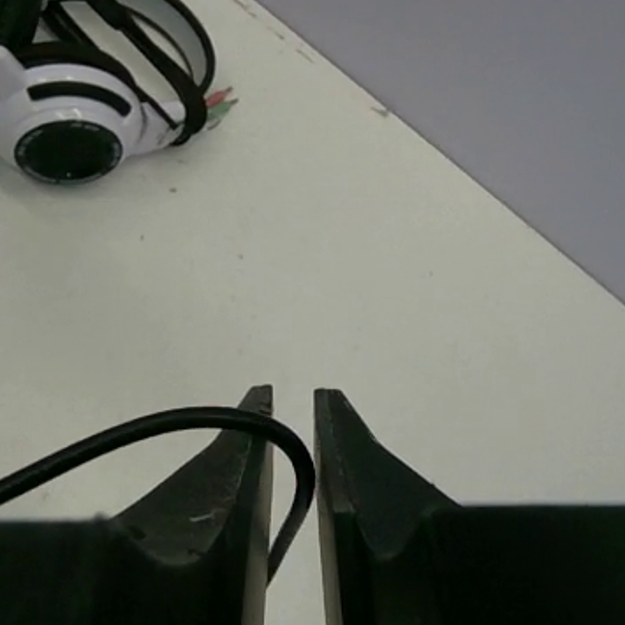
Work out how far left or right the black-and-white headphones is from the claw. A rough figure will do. left: 14 centimeters
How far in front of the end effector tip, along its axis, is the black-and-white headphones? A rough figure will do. 27 centimeters
